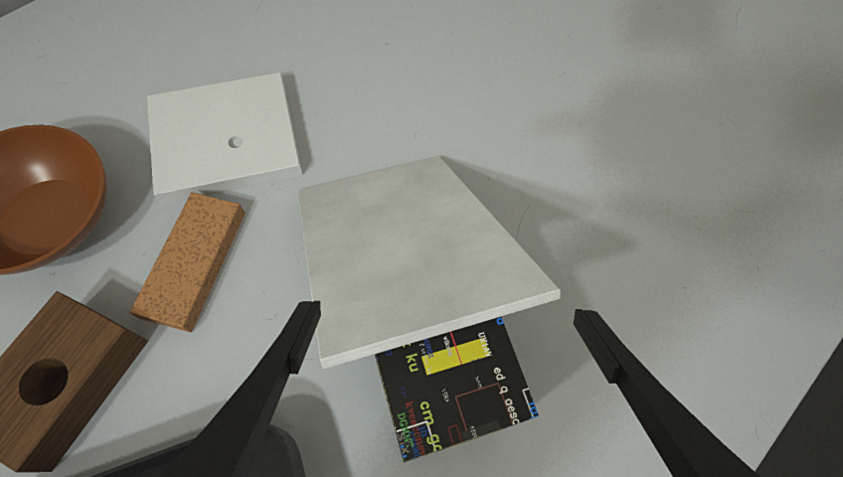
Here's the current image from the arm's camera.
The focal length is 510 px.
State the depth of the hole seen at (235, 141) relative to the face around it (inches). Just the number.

0.2

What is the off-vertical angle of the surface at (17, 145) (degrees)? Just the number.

26

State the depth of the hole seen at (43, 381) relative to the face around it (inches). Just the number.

1.3

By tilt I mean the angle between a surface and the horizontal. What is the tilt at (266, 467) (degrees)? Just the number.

0

